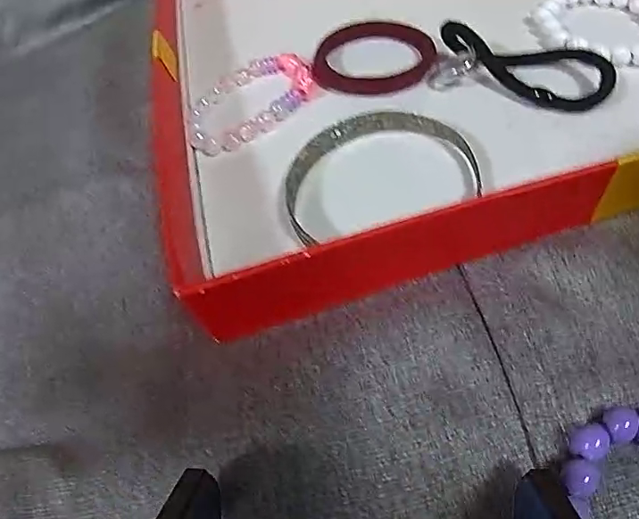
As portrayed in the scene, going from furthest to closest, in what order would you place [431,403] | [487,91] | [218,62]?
[218,62]
[487,91]
[431,403]

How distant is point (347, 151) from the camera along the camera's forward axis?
0.621 feet

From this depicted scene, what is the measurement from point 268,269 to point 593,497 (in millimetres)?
97

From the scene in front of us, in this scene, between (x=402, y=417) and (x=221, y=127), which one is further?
(x=221, y=127)

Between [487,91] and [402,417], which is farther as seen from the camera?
[487,91]

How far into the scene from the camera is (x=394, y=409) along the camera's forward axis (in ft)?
0.432

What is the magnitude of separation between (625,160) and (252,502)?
134 mm

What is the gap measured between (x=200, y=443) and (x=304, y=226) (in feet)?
0.244

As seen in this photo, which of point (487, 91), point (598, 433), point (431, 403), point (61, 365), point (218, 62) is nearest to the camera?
point (598, 433)

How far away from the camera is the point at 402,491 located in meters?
0.119

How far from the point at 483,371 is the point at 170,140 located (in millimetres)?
132

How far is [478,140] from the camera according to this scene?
0.180 m

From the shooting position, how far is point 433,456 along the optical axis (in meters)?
0.123

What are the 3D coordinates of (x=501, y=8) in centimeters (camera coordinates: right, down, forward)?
(8.2, -12.1, 23.0)

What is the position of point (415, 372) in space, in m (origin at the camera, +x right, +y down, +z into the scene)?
(0.025, 0.029, 0.137)

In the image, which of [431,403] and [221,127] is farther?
[221,127]

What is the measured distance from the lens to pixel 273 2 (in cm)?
27.2

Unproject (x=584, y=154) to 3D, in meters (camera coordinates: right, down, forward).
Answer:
(0.088, -0.038, 0.168)

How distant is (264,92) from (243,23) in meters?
0.070

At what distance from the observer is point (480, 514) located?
112mm

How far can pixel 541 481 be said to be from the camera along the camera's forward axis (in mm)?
99

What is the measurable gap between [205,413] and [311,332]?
1.44 inches

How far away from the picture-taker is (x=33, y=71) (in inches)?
12.58
